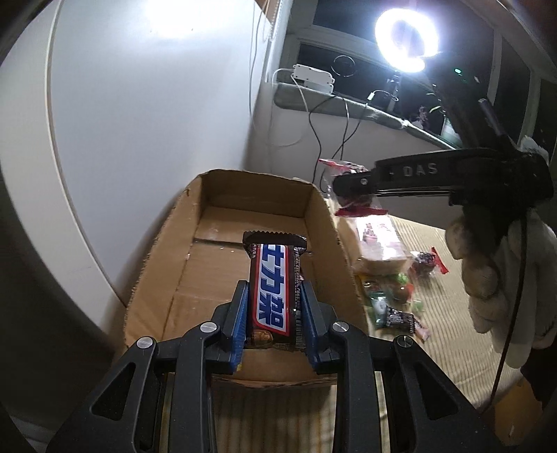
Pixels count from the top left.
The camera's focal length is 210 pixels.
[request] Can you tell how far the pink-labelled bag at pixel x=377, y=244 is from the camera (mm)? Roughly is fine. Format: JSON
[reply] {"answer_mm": 264}
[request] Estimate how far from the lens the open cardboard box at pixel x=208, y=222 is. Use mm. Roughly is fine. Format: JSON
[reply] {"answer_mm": 285}
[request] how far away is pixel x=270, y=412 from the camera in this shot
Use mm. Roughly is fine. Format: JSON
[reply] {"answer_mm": 128}
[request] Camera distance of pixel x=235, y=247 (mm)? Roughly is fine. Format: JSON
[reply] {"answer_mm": 259}
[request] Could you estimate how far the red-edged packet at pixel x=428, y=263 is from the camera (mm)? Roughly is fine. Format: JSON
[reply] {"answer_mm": 272}
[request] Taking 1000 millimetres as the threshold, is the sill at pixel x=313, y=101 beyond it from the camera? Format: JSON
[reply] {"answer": false}
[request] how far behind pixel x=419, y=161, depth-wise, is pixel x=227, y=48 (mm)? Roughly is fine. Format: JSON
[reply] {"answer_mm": 146}
